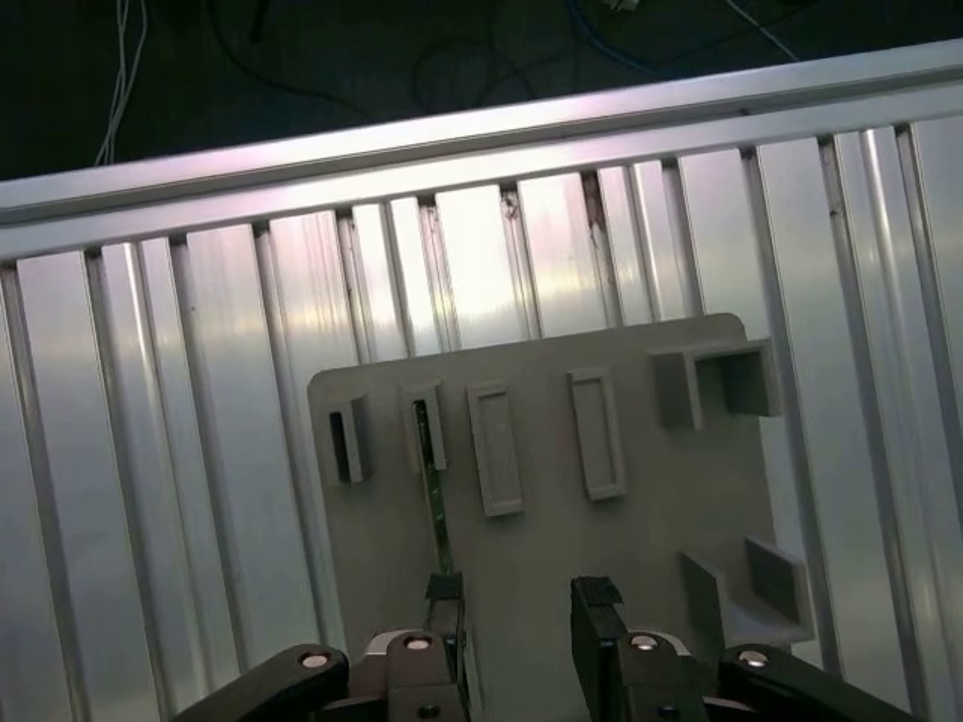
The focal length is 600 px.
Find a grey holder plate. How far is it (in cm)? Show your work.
Pixel: (599, 455)
Edge pixels: (334, 562), (768, 499)
Apparent span = sqrt((768 - 334)**2 + (562 - 499)**2) = 439 px
Real span ~ 20.4 cm
Depth = focal length * real span / apparent span = 600 * 20.4 / 439 = 27.9 cm
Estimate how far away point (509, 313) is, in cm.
28.5
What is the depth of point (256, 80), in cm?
108.4
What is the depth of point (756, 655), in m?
0.112
